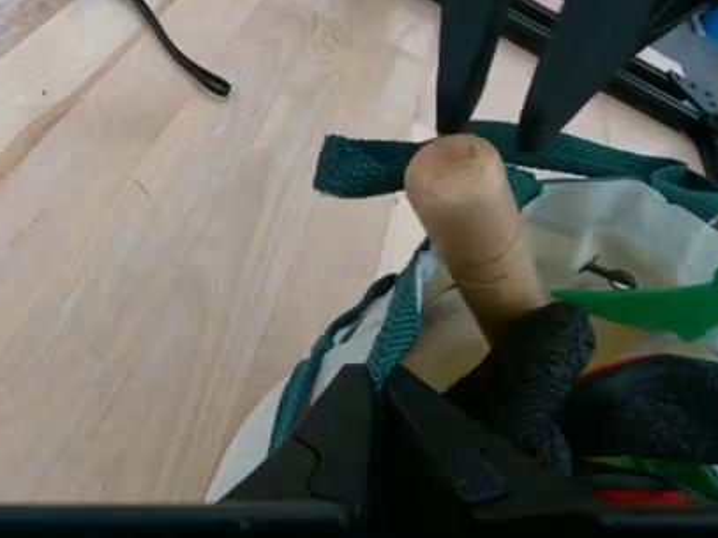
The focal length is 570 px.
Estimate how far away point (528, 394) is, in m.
0.10
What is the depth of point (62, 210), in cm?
26.7
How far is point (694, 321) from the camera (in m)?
0.13
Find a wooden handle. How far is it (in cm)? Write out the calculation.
Pixel: (457, 187)
Edges: (441, 255), (517, 214)
Apparent size = sqrt((517 - 441)**2 + (255 - 214)**2) = 86 px
True size ~ 1.6 cm
Depth = focal length * true size / apparent size = 570 * 1.6 / 86 = 10.6 cm
